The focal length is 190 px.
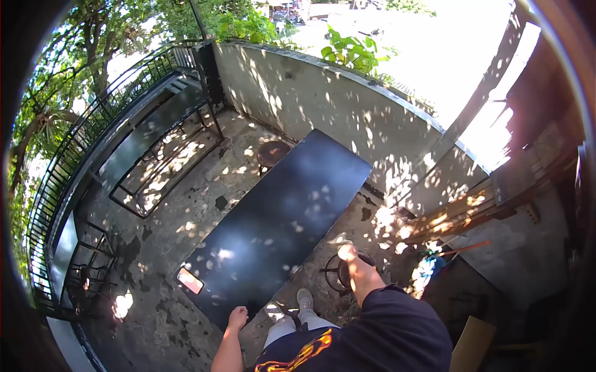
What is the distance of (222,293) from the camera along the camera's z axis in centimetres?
77.1

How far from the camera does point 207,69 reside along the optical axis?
1.56m

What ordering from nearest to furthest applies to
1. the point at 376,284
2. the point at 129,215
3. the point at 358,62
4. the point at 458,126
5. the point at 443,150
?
the point at 376,284 < the point at 458,126 < the point at 443,150 < the point at 358,62 < the point at 129,215

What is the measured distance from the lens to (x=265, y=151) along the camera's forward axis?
140.6 cm

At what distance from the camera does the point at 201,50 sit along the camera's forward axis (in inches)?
54.37

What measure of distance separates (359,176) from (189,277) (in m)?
1.07

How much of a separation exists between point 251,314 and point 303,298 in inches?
24.88

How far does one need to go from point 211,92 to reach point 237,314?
6.970ft

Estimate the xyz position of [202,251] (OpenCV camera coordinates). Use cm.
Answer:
(-48.7, 31.0, 83.8)

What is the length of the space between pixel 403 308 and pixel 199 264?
3.007 feet

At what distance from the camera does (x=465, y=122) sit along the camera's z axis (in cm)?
61.8

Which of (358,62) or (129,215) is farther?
(129,215)

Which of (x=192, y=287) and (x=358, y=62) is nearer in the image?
(x=192, y=287)

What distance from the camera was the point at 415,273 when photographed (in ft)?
4.58

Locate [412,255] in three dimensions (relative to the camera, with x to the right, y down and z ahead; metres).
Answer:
(1.038, 0.602, 1.454)

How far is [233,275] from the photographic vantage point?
2.698ft

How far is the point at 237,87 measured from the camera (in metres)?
1.71

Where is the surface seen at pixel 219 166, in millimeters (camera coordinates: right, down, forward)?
(-803, -240, 1813)

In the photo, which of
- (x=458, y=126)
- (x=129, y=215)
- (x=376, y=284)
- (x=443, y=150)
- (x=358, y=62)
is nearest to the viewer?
(x=376, y=284)

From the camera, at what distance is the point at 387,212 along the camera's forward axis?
5.300 feet

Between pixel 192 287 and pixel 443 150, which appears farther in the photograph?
pixel 443 150

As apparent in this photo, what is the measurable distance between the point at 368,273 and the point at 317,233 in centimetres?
47.2

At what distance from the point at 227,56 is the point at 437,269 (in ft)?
9.20
